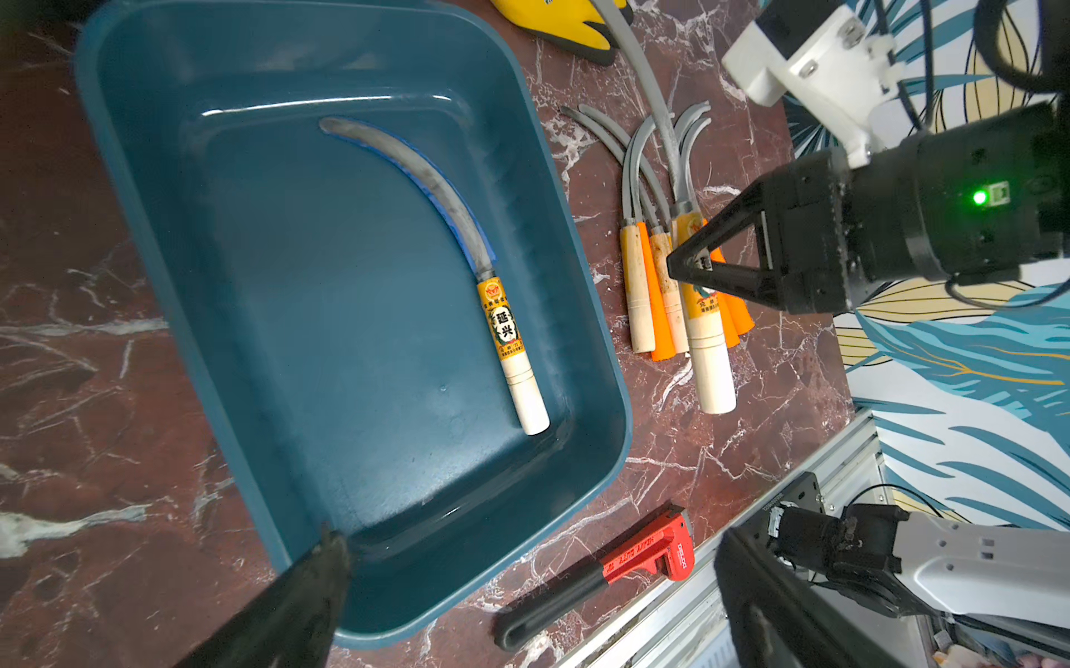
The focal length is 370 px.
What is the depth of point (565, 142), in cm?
39.2
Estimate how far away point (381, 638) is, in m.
0.20
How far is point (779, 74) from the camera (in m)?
0.18
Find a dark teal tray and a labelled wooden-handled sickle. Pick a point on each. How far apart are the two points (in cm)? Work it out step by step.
Dark teal tray: at (310, 274), depth ≈ 26.5 cm
Labelled wooden-handled sickle: at (358, 133), depth ≈ 28.6 cm
Difference across the image ≈ 10.7 cm
Depth difference = 28.6 − 26.5 = 2.1 cm
Distance = √(difference across the image² + depth difference²) = √(10.7² + 2.1²) = 10.9 cm
